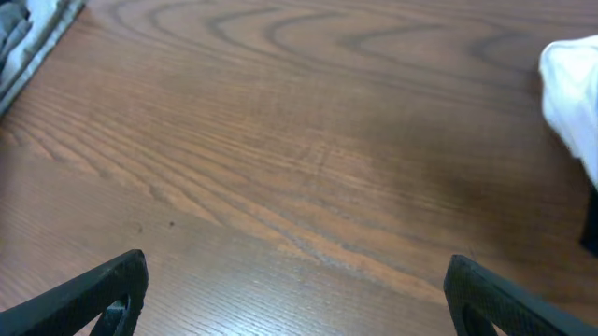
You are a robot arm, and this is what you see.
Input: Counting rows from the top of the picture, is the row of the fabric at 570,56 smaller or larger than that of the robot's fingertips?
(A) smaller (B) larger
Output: (A)
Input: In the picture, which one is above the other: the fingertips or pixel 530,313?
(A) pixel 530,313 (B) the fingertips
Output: (B)
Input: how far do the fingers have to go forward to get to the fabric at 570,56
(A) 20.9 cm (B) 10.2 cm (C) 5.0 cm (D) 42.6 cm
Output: (A)
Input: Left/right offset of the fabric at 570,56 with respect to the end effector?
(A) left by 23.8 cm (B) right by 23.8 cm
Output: (B)
